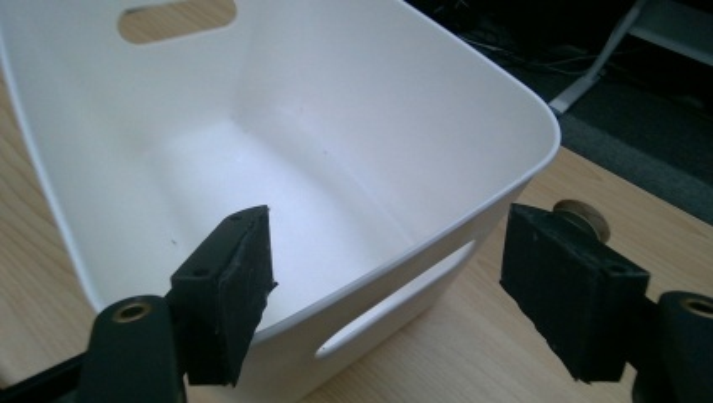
the spot at (79, 311) depth (from camera):
22.7 cm.
the spot at (624, 202) depth (from camera):
33.7 cm.
the spot at (545, 150) depth (from camera):
16.0 cm.
the spot at (298, 192) depth (from camera):
29.8 cm.
the spot at (377, 61) depth (from camera):
25.0 cm.
the spot at (567, 131) depth (from camera):
148.9 cm.
